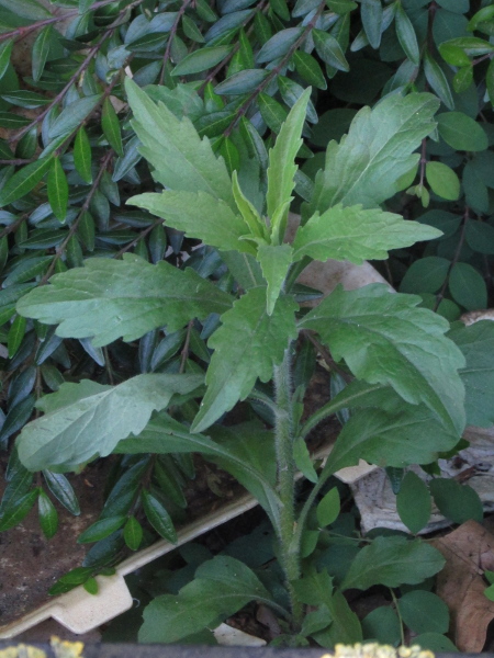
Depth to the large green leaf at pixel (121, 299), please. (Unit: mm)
About 428 mm
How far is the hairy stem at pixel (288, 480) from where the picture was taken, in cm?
About 50.3 cm
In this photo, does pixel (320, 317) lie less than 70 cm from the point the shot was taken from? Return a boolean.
True
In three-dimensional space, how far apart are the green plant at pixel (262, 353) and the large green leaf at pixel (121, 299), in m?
About 0.062 m
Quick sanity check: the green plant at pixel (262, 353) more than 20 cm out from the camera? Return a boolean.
True
